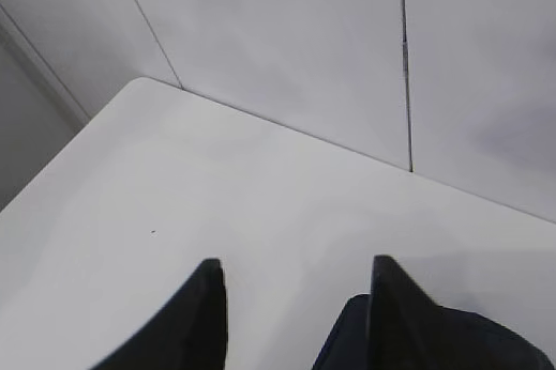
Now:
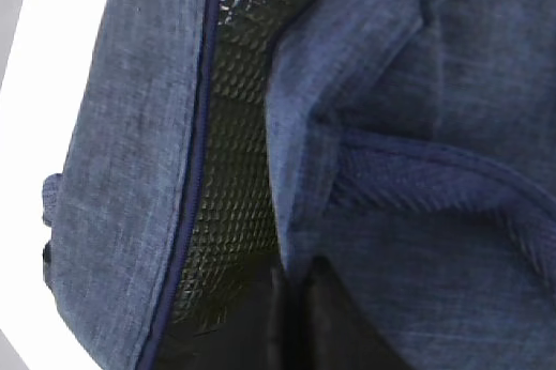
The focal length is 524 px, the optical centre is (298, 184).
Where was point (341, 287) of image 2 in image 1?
on the gripper
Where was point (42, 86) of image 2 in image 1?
[71, 188]
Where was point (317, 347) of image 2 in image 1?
on the gripper
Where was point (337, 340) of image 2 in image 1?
on the gripper
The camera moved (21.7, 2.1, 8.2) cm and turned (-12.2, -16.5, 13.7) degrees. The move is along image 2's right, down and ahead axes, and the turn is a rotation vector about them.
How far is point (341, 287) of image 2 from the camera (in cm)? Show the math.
In image 1: it moves with the camera, so can't triangulate
Depth by eye ≈ 10.4 cm
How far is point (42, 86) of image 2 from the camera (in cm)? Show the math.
In image 1: (71, 188)
Lens distortion: small
Corrected for the turn = (71, 188) rotated by (12.2, 16.5, -13.7) degrees = (226, 113)
Parallax in x = 226 - 42 = 184 px
Pixels from centre = 226 - 298 = -72 px
Depth = (focal length × move right - pixels from centre × move ahead) / parallax = (524 × 21.7 - (-72) × 8.2) / 184 = (11370.8 - (-590.4)) / 184 = 11961.2 / 184 = 65.0 cm
